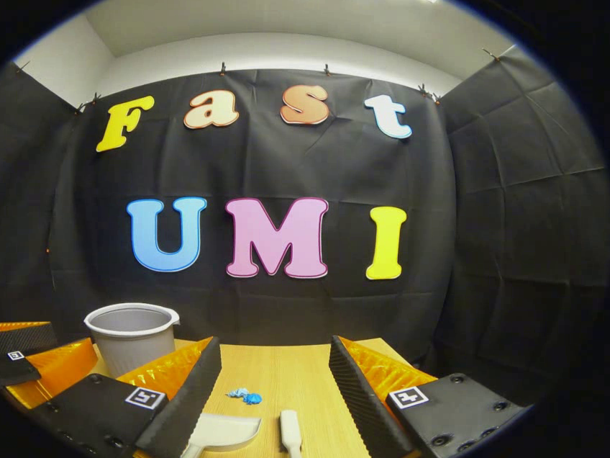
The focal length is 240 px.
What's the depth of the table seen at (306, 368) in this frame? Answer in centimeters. 59.0 centimeters.
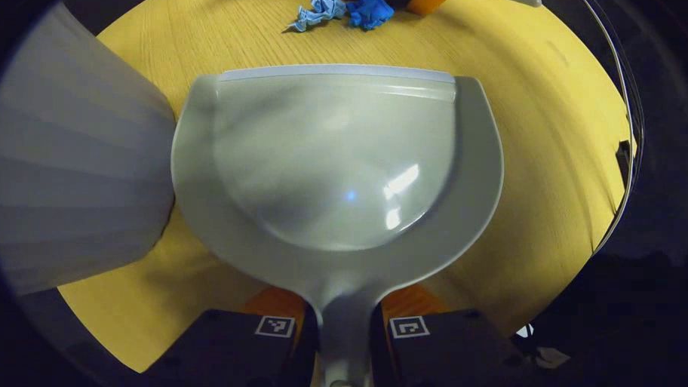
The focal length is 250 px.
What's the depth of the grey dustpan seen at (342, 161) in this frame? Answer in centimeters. 15.1 centimeters.
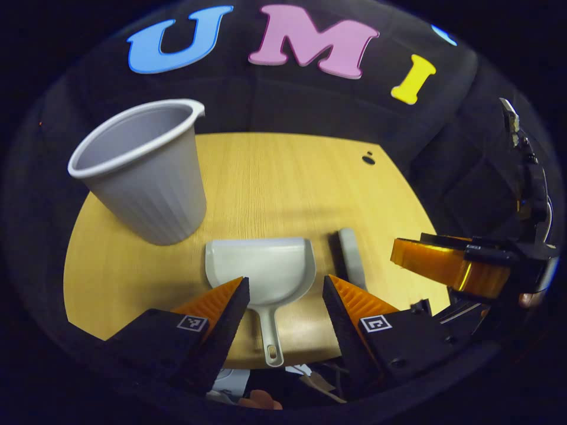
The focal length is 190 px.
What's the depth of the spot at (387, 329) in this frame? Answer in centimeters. 6.0 centimeters.
